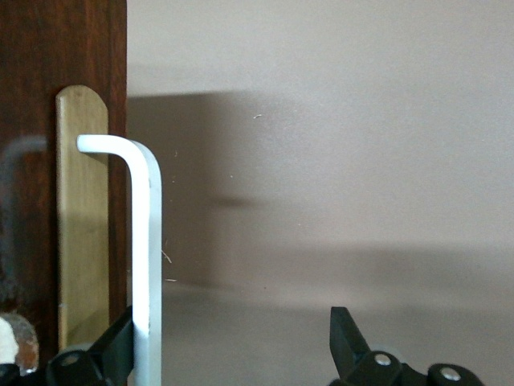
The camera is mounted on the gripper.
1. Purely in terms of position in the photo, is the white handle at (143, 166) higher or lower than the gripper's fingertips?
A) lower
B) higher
B
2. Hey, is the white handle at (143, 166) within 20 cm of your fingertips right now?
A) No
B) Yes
B
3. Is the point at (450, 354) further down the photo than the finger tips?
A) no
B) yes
B
